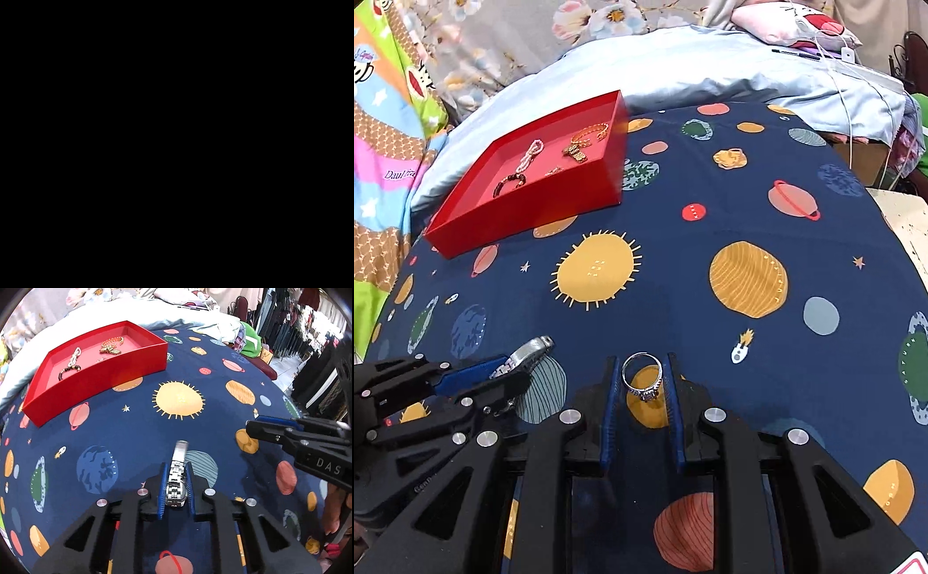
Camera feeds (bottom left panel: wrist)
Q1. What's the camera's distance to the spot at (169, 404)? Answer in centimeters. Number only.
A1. 17.0

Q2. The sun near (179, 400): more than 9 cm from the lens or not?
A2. Yes

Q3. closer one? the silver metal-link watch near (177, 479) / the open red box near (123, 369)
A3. silver metal-link watch

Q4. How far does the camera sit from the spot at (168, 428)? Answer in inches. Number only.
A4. 6.0

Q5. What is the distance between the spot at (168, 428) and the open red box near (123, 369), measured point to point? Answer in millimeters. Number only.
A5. 106

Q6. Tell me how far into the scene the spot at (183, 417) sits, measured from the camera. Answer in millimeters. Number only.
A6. 162

